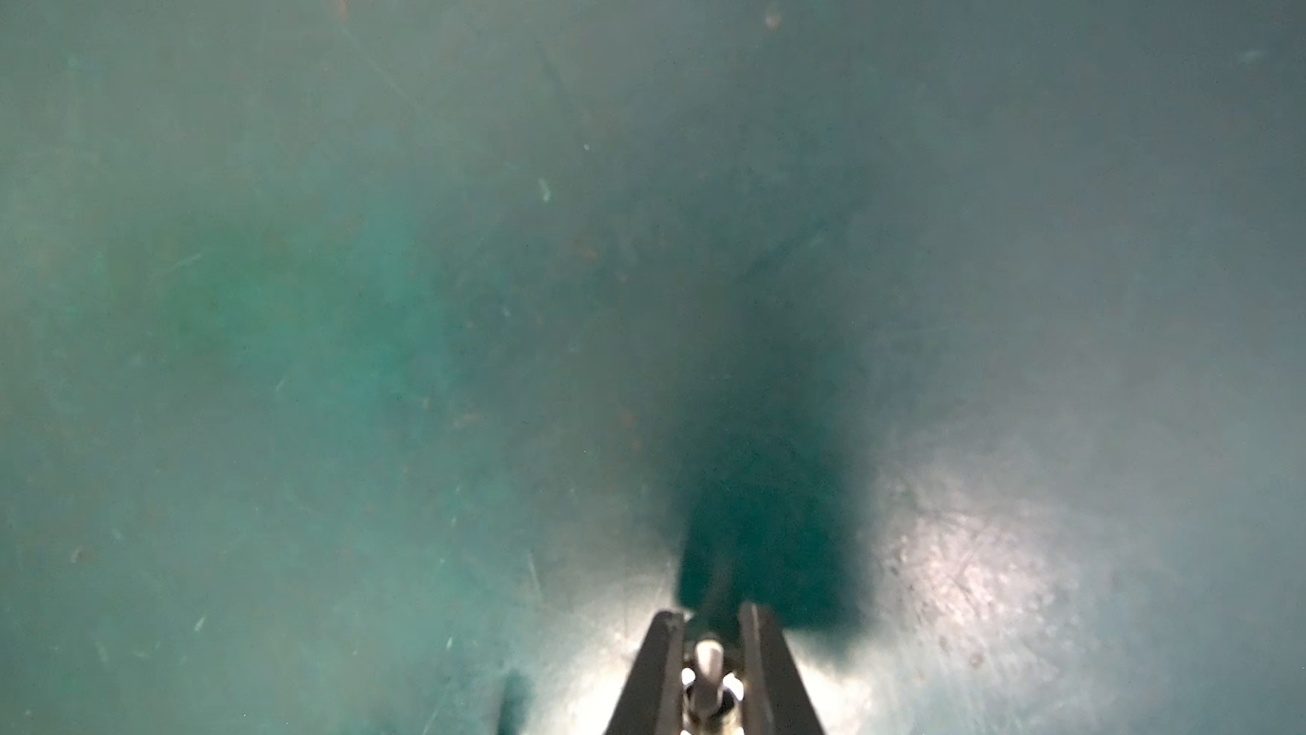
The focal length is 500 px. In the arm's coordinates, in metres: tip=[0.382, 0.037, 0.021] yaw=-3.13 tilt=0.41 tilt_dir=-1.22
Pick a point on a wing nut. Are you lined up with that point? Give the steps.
Wing nut: at (708, 671)
Where the gripper would land: (703, 658)
Error right in the picture ≈ 0.002 m
Error up in the picture ≈ 0.000 m
Picture right, in the arm's axes = (cos(yaw), sin(yaw)) = (cos(-3.13), sin(-3.13)) = (-1.000, -0.012)
Picture up, in the arm's axes = (-sin(yaw), cos(yaw)) = (0.012, -1.000)
Move = error right × picture right + error up × picture up = 0.002 × (-1.000, -0.012) + 0.000 × (0.012, -1.000) = (-0.002, 0.000) m
Target = tip + move = (0.382, 0.037) + (-0.002, 0.000) = (0.380, 0.037) m
Length of the move = √((-0.002)² + 0.000²) = 0.002 m
Lined up (within 0.02 m)? 0.002 < 0.02, so yes
